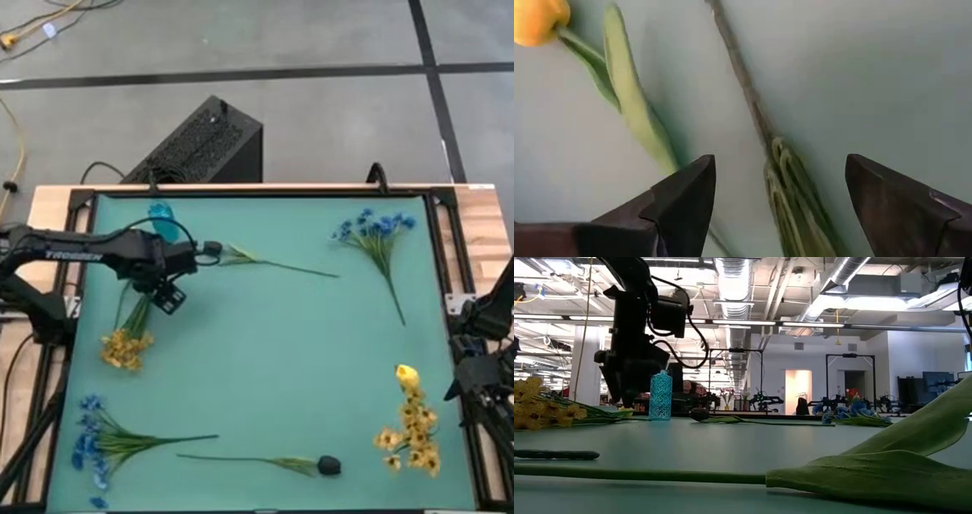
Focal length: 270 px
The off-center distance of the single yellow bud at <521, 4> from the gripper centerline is 124 millimeters to the left.
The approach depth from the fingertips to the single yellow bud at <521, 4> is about 46 millimeters.
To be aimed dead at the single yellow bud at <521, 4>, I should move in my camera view up.
